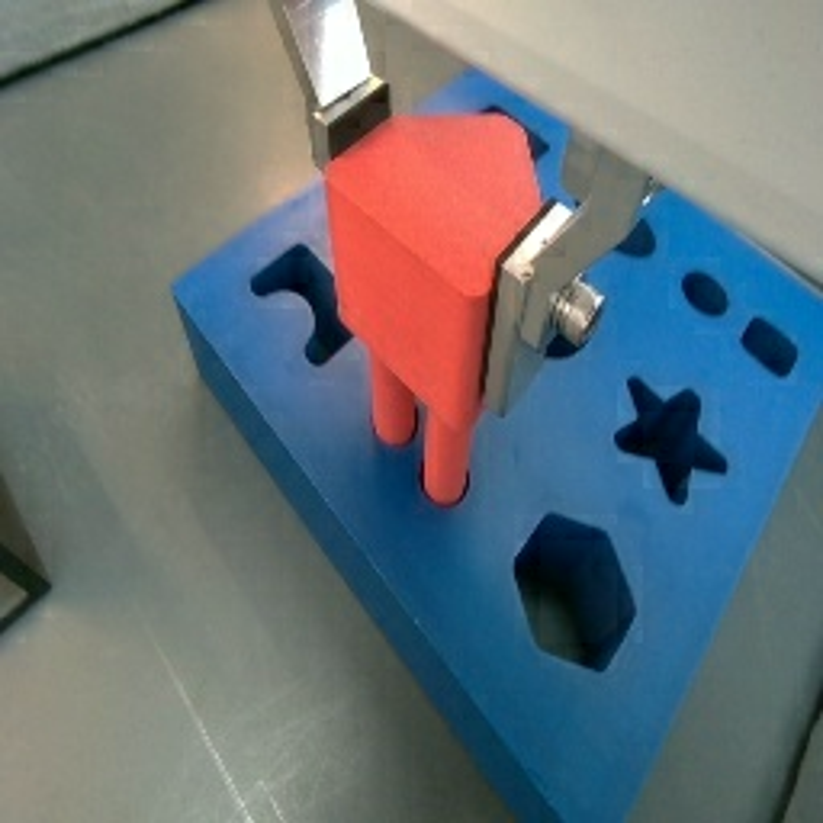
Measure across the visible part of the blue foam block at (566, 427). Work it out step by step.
Actual size ~ 24.3 cm
Opposite edges: (349, 585), (782, 272)
Apparent size = sqrt((782 - 349)**2 + (585 - 272)**2) = 534 px
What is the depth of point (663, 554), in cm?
18.4
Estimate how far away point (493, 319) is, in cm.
11.8
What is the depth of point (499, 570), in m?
0.178
